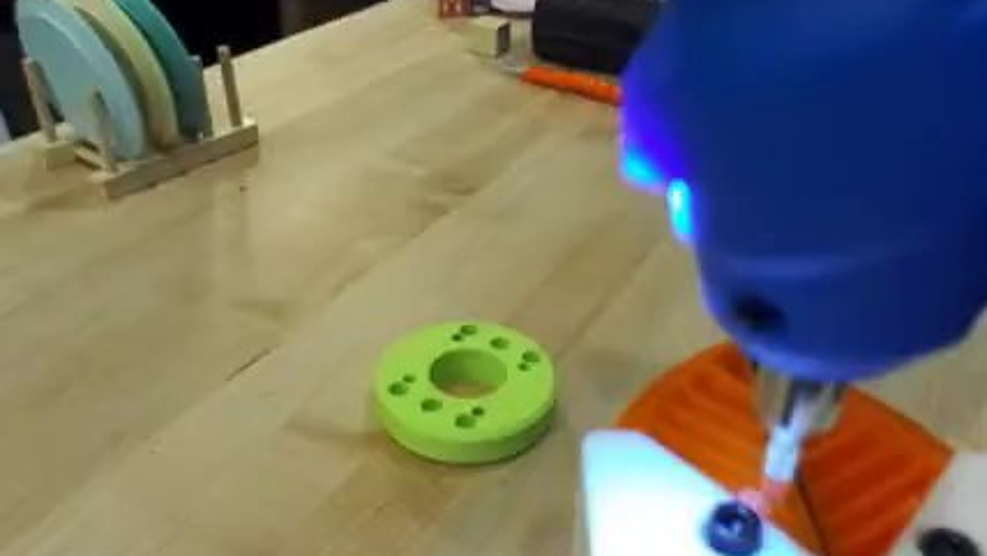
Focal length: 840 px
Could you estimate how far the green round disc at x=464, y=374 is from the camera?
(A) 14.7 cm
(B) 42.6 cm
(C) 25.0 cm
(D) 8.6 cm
B
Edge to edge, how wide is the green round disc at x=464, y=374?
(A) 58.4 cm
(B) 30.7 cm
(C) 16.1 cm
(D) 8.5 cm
D
